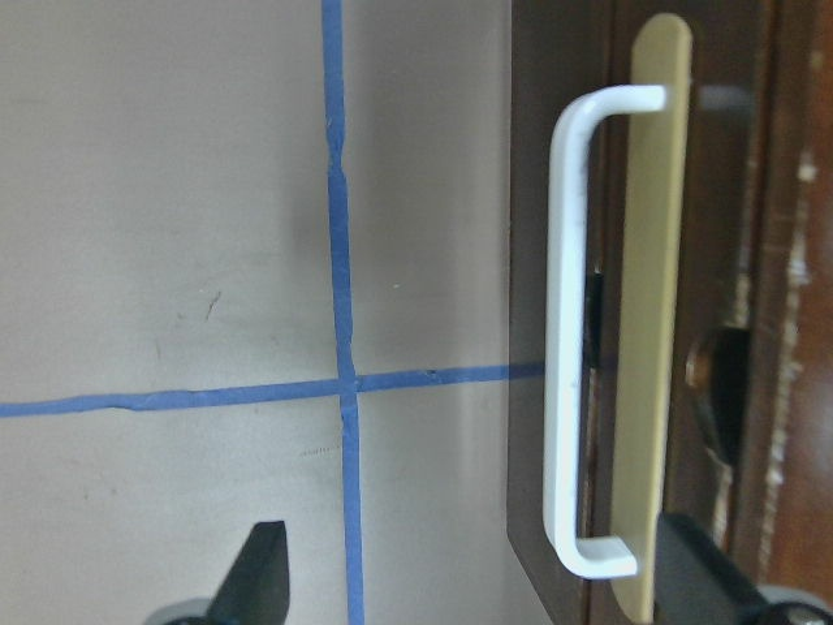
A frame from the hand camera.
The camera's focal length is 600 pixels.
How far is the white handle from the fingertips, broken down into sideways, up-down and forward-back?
5.1 cm to the right; 3.8 cm down; 5.6 cm forward.
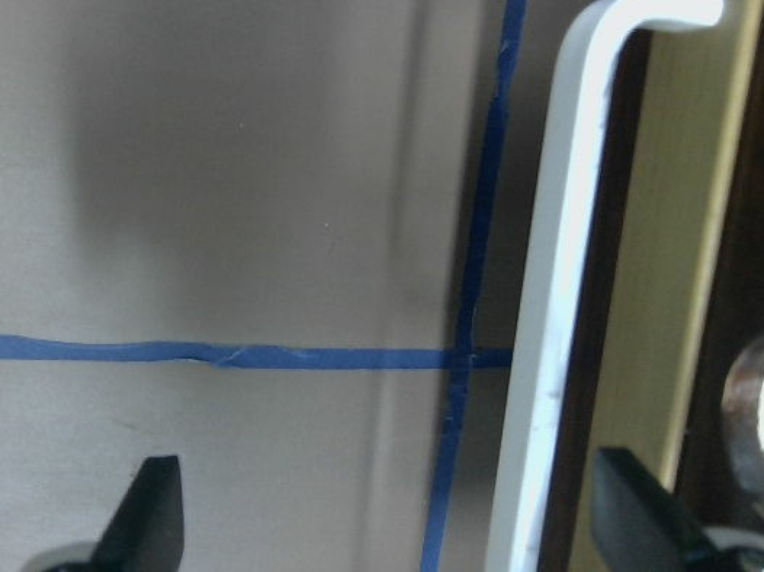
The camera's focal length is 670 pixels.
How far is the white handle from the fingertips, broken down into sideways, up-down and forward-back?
7.4 cm to the right; 11.3 cm up; 2.9 cm forward.
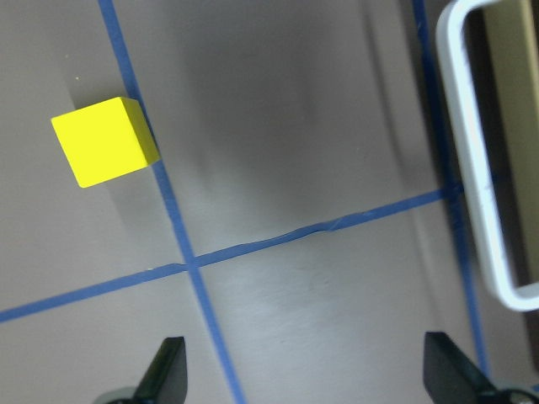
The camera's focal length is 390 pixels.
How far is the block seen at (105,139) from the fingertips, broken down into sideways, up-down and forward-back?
12.9 cm to the left; 8.9 cm up; 12.1 cm forward.
